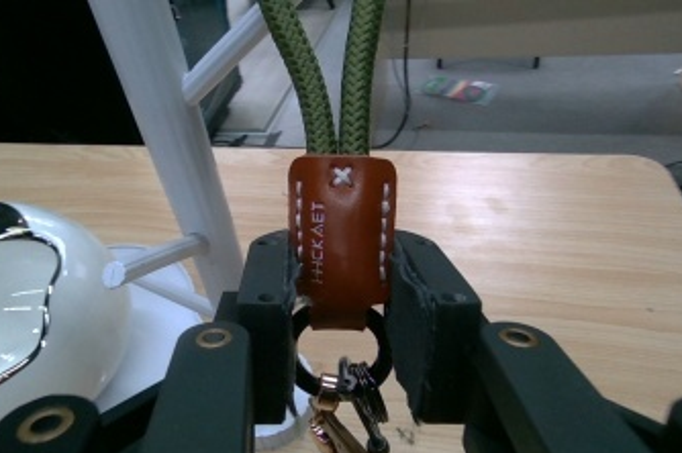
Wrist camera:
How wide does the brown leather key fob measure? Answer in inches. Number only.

0.9

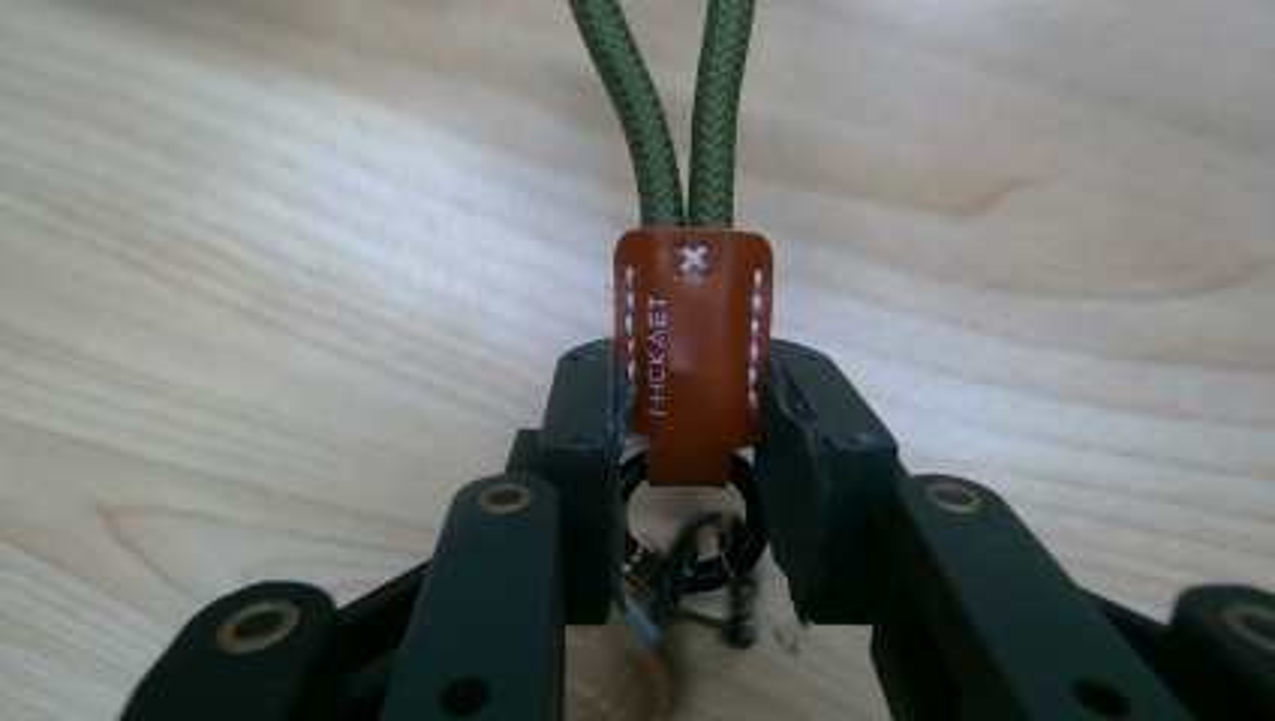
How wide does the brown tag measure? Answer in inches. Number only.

0.8

